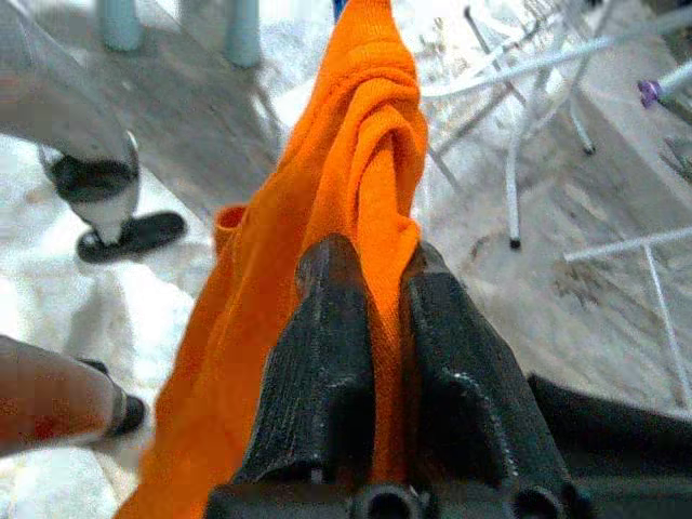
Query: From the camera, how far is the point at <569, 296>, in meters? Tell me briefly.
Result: The range from the camera to the point at <569, 296> is 1.138 meters.
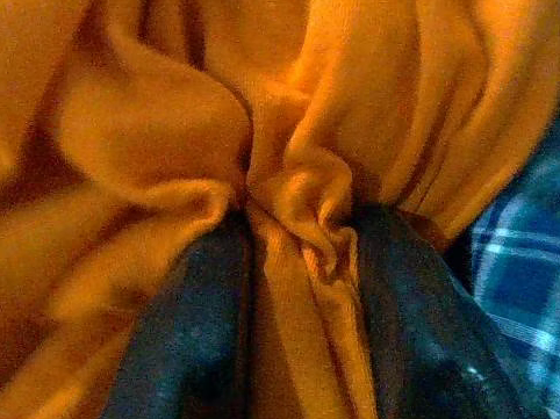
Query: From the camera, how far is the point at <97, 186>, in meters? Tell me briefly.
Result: The range from the camera to the point at <97, 186> is 0.079 meters.
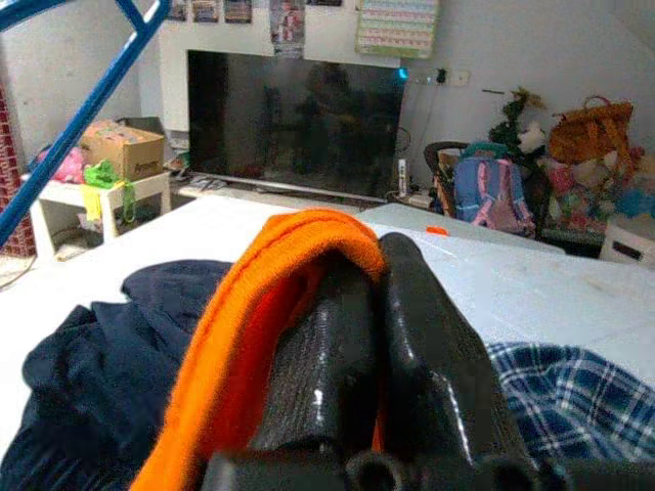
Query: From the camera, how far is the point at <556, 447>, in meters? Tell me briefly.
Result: The range from the camera to the point at <556, 447> is 0.185 meters.
